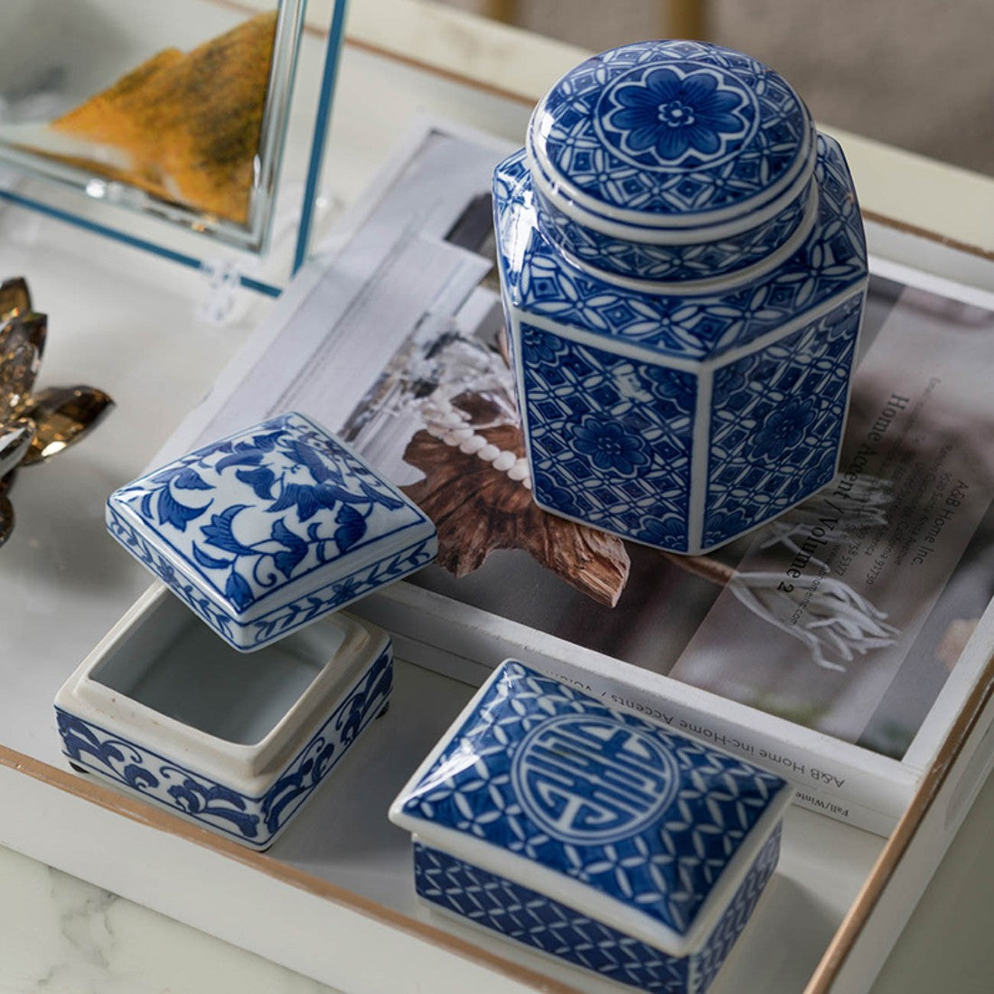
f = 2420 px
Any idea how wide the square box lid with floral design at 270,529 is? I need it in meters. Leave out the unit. 0.068
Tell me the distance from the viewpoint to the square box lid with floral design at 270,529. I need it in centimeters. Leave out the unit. 73.1
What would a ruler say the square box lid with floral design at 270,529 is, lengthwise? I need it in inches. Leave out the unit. 3.9
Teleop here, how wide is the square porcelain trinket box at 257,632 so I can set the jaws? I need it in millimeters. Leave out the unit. 99
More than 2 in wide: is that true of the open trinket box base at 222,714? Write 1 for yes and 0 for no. 1
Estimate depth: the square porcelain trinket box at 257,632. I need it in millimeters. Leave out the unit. 723
